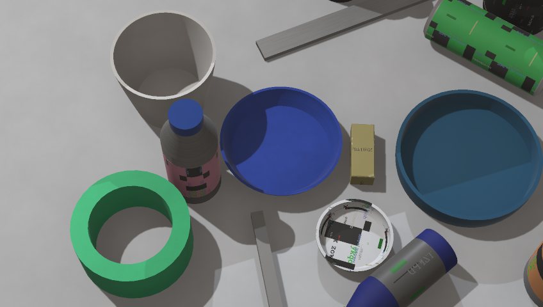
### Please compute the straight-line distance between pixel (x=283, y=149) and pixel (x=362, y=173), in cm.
8

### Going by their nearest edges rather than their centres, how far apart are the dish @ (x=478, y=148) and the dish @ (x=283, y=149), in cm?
5

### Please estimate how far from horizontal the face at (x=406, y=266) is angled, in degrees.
9

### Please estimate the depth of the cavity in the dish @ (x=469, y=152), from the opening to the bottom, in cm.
2

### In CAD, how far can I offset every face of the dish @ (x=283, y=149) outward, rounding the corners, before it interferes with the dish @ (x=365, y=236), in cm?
2

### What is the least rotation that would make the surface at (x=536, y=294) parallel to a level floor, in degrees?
90

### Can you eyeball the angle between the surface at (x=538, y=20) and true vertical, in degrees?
0

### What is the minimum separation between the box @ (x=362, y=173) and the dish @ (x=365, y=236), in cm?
2

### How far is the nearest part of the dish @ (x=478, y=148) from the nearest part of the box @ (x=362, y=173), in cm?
2

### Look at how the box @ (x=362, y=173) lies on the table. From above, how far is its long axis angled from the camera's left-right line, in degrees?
88

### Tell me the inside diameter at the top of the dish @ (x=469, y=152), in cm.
13

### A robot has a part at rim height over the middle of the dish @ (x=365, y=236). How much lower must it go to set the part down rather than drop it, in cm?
1

